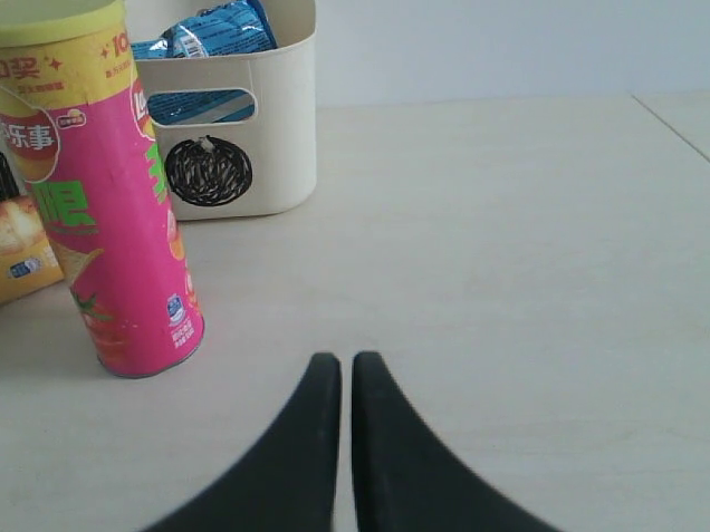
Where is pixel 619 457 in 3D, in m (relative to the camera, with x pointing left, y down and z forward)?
(-0.134, 0.097, 0.287)

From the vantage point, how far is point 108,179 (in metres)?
0.253

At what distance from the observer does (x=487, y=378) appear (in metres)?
0.328

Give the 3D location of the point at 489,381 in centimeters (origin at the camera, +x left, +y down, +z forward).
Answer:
(-7.9, 6.8, 32.6)

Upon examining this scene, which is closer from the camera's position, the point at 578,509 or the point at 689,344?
the point at 578,509

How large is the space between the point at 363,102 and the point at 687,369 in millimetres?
449

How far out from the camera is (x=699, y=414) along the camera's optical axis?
30.5 centimetres

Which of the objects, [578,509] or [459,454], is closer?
[578,509]

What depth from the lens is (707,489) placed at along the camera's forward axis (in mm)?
272

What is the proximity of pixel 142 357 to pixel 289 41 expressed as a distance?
39.2cm

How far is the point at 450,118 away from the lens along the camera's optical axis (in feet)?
2.012

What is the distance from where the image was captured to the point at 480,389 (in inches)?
12.67

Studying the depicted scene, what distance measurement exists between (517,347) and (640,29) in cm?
45.3

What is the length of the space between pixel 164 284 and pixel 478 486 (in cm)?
26.5

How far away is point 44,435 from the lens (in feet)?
1.018

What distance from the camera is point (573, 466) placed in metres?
0.284

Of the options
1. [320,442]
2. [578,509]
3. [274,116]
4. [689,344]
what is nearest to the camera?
[320,442]

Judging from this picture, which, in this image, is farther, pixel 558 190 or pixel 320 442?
pixel 558 190

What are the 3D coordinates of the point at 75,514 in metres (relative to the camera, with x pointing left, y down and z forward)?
(0.136, 0.121, 0.274)

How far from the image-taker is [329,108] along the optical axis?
25.54 inches

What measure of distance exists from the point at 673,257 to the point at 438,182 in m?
0.198

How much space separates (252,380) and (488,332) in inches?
5.94

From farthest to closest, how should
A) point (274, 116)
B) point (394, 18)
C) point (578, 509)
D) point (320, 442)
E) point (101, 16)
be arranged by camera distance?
point (394, 18)
point (274, 116)
point (578, 509)
point (101, 16)
point (320, 442)
